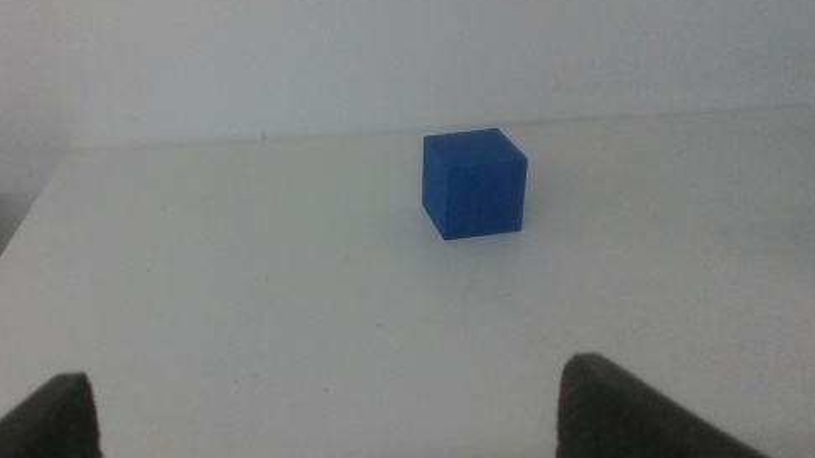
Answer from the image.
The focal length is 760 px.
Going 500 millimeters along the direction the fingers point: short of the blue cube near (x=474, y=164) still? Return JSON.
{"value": false}
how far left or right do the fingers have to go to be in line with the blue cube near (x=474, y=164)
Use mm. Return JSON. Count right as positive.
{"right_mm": 96}
